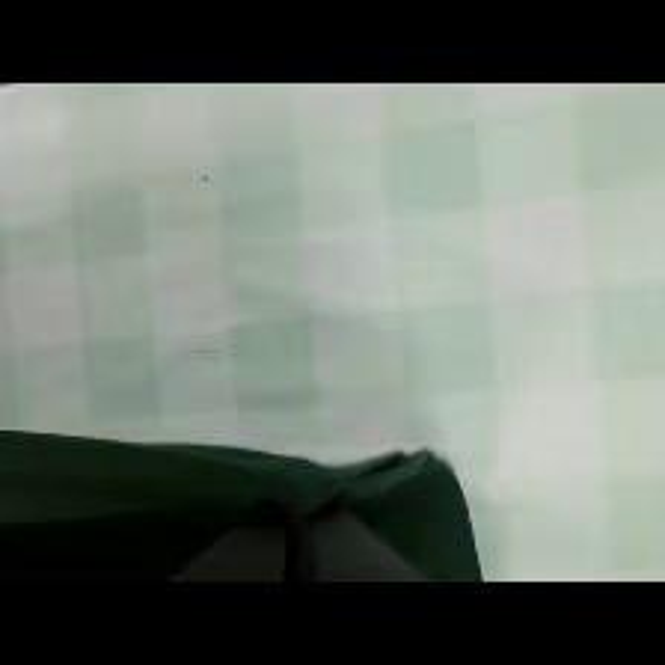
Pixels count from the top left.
I want to know how far the point at (648,336) is from the camera. [inches] Round it. Answer in JSON. -> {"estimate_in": 11}
Next: the point at (54,238) or the point at (645,449), which is closer to the camera? Answer in JSON. -> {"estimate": "point at (645,449)"}
Camera distance of the point at (476,491)? [inches] Round it. Answer in JSON. -> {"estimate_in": 11}
Say the depth of the point at (99,428). [inches] Round it. Answer in JSON. -> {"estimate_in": 13}
